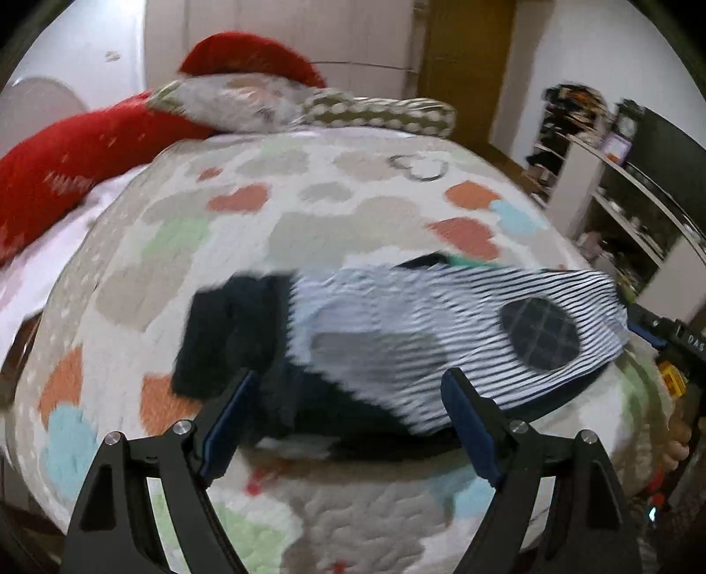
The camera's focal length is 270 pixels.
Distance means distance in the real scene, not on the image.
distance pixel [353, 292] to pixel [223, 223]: 20.3 centimetres
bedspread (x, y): [308, 221]
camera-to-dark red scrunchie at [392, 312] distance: can't see any dark red scrunchie
